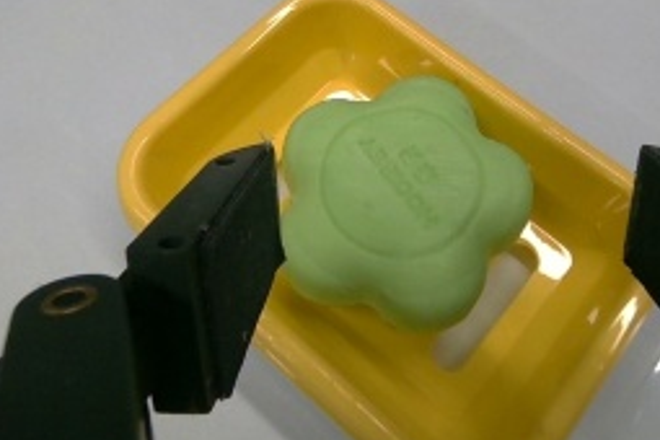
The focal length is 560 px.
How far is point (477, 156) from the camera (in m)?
0.14
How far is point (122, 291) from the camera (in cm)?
6.6
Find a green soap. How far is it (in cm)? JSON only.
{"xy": [410, 203], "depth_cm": 13.0}
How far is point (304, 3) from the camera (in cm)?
16.7
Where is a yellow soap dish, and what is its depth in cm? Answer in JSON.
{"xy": [179, 120], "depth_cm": 15.1}
